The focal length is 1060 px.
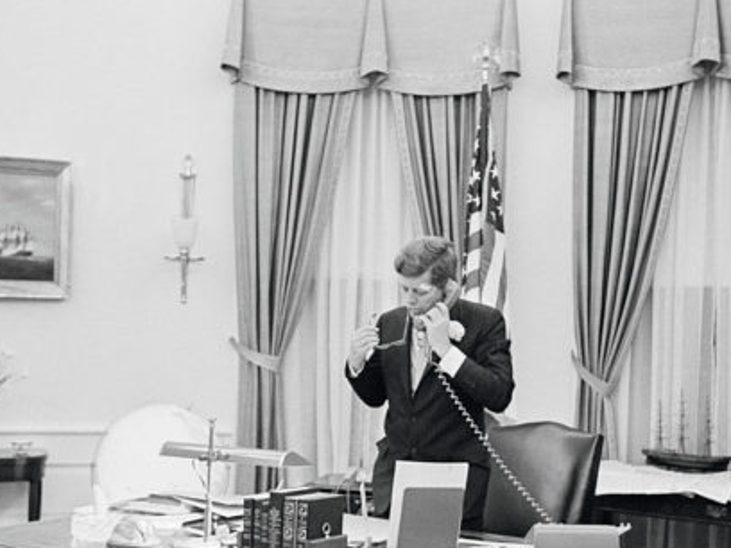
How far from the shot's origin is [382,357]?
142 inches

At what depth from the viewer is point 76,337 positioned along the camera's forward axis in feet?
19.8

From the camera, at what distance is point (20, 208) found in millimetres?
5927

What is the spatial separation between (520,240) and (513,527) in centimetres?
263

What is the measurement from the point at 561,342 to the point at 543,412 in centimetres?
39

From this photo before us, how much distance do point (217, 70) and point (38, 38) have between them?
99 centimetres

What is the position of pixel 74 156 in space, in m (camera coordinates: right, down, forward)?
(-1.63, -0.66, 6.04)

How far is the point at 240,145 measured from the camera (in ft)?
19.9

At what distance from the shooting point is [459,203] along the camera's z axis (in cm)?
576

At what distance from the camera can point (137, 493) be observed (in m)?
5.21

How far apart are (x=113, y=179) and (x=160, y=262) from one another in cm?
53

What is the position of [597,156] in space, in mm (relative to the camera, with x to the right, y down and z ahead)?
(1206, -610, 5493)

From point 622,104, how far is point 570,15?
545mm

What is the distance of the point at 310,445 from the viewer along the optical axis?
19.8 feet

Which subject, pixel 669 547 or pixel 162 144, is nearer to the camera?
pixel 669 547

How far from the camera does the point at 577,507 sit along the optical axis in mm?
3254

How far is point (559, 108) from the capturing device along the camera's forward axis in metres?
5.70

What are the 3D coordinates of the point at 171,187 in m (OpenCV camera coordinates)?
(-1.11, -0.50, 6.16)

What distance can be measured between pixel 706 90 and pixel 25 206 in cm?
368
